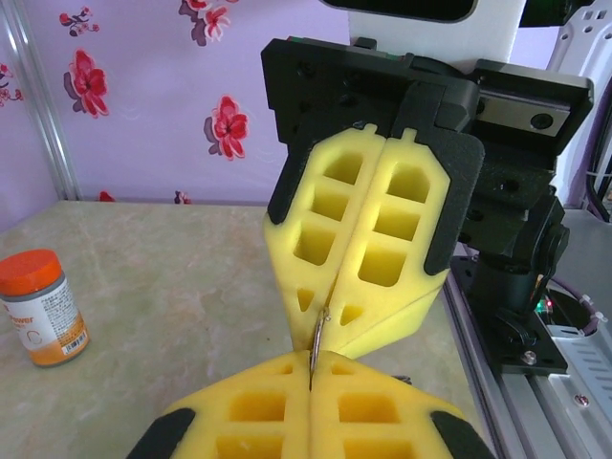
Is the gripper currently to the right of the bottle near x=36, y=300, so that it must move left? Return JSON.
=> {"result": true}
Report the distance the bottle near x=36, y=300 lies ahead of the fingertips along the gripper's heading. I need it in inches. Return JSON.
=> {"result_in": 7.5}
